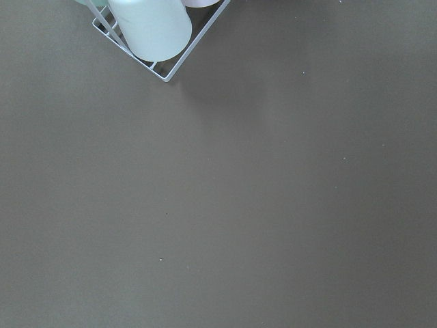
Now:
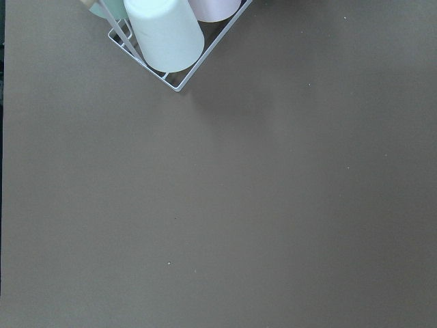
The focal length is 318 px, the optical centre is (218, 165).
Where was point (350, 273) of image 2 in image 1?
[347, 267]
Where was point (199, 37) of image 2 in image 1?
[186, 24]
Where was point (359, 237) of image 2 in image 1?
[356, 230]
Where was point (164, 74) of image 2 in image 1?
[151, 63]
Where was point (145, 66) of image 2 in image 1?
[131, 56]
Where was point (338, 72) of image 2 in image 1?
[333, 58]
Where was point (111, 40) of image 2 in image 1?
[96, 29]
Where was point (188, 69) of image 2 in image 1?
[176, 58]
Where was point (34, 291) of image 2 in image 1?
[24, 290]
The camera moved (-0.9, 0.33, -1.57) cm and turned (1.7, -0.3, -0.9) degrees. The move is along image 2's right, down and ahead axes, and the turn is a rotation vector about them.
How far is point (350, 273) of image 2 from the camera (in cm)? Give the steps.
Match in image 1: (347, 267)
Lens distortion: small
Without the rotation = (347, 267) rotated by (-1.7, 0.3, 0.9) degrees = (349, 280)
Disparity in y = 280 - 273 = 7 px, too small to triangulate
Estimated depth ≈ 43.3 cm
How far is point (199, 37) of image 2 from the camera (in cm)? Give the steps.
Match in image 1: (186, 24)
Lens distortion: small
Without the rotation = (186, 24) rotated by (-1.7, 0.3, 0.9) degrees = (190, 35)
Disparity in x = 190 - 199 = -9 px, too small to triangulate
Estimated depth ≈ 37.3 cm
